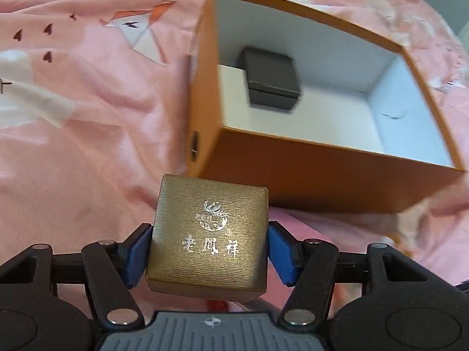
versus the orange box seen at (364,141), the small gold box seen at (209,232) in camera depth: closer
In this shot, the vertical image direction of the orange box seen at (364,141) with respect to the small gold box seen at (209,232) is up.
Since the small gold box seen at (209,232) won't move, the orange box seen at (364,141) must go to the left in the image to meet it.
